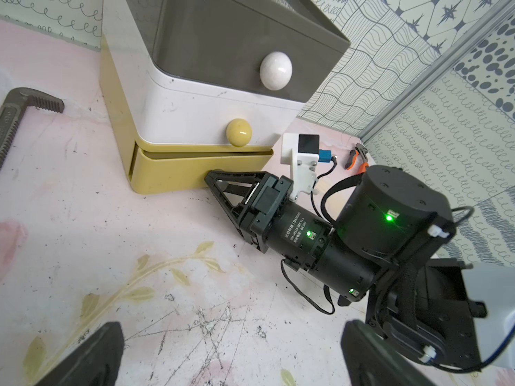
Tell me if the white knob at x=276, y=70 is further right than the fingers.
Yep
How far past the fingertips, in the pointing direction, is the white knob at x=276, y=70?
16.5 centimetres
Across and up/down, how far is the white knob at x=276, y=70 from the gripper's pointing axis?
Right by 3.8 centimetres, up by 9.2 centimetres
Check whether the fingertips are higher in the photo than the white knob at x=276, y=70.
Nope
